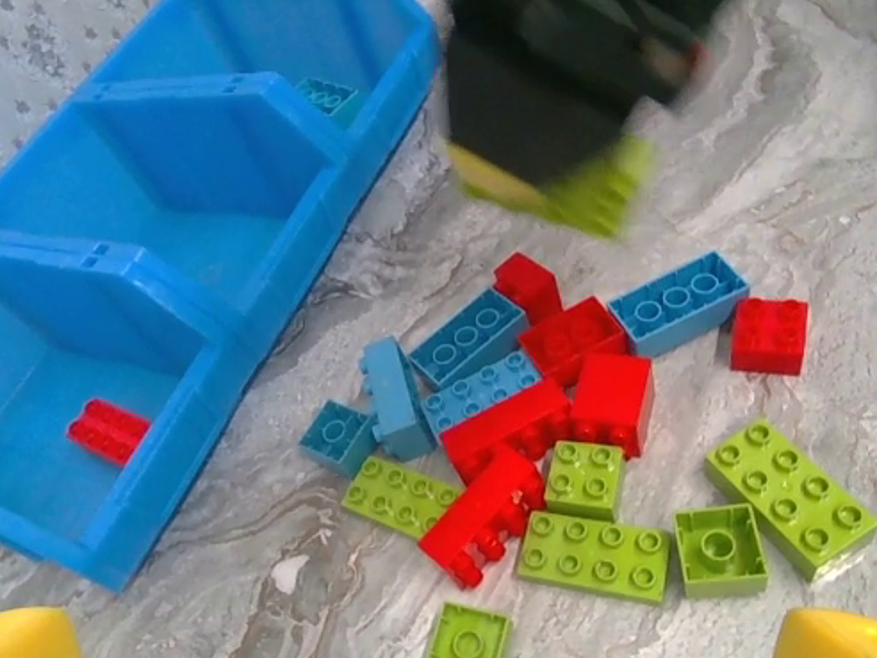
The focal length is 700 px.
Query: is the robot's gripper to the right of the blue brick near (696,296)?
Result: no
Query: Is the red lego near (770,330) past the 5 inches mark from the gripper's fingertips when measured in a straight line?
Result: yes
